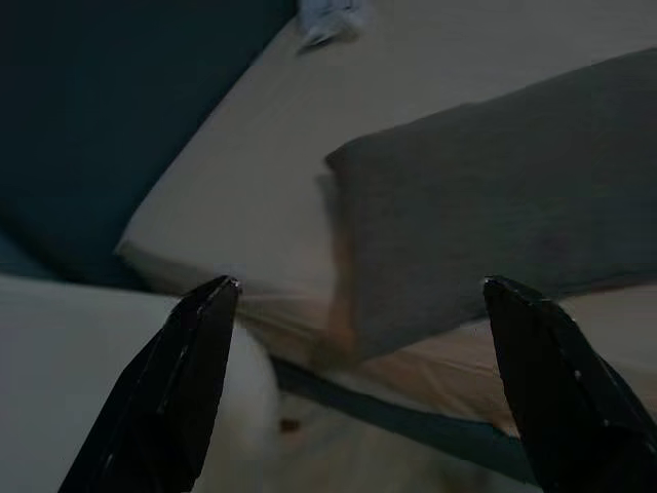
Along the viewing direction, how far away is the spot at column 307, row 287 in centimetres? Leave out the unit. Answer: 51.7
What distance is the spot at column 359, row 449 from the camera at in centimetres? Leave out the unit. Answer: 81.5
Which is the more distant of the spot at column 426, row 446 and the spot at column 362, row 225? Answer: spot at column 426, row 446
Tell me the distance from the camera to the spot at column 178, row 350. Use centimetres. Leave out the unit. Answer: 7.7
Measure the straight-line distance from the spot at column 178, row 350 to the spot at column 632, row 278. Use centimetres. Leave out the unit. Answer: 40.8
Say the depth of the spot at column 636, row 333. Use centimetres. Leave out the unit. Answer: 38.0
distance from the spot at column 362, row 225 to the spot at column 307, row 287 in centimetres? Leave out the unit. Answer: 12.9
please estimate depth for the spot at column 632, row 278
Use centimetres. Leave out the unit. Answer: 36.3
